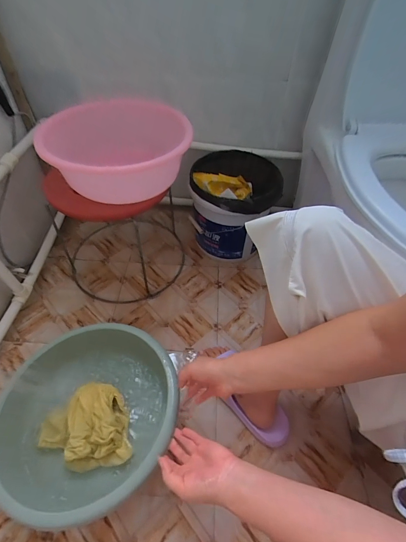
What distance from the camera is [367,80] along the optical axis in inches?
25.22

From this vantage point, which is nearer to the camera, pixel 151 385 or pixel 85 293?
pixel 151 385

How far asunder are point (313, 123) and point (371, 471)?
96.7 cm

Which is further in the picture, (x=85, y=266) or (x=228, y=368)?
(x=85, y=266)

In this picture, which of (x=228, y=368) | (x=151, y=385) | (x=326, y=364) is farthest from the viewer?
(x=151, y=385)

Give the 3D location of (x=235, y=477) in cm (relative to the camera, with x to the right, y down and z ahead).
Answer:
(4.2, 27.3, 37.4)

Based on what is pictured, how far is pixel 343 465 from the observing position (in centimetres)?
58.7

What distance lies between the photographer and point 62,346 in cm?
61.2

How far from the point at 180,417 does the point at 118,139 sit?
2.537 ft

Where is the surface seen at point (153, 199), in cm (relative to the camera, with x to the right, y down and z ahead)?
(-11.4, -16.3, 64.4)

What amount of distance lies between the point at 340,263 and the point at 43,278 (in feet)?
2.724

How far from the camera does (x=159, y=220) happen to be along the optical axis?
1063 millimetres

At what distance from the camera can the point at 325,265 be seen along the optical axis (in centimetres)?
39.0

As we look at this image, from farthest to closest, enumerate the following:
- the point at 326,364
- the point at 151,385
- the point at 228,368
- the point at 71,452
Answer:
the point at 151,385, the point at 71,452, the point at 228,368, the point at 326,364

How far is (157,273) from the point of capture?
90.3cm

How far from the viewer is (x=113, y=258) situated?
93.6cm

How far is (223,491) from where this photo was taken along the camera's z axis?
1.201ft

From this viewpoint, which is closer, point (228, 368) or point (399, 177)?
point (228, 368)

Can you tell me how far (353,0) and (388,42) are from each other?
0.415 ft

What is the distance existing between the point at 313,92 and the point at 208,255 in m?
0.759

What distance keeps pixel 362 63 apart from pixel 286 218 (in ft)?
1.501

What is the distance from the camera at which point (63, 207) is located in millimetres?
639

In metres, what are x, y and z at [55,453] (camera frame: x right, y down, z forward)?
(-0.292, 0.360, 0.560)
